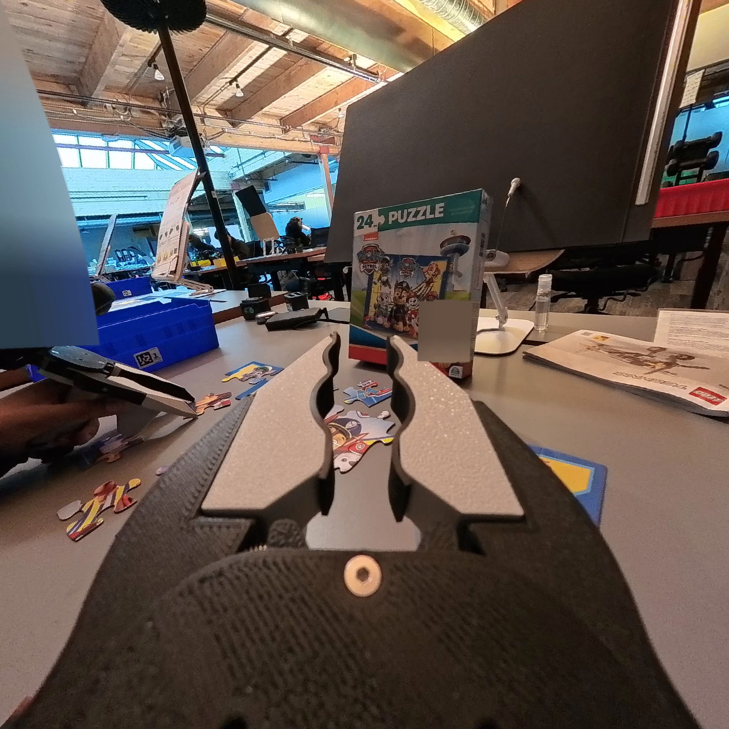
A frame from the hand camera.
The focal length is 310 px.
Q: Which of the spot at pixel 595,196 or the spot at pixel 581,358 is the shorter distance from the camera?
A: spot at pixel 595,196
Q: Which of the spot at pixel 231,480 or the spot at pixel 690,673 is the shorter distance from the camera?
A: spot at pixel 231,480
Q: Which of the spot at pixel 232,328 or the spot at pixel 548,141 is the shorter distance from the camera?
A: spot at pixel 548,141
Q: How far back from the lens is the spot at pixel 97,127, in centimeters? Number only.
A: 467.4
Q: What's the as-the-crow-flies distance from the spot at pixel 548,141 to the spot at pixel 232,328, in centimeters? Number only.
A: 74.4
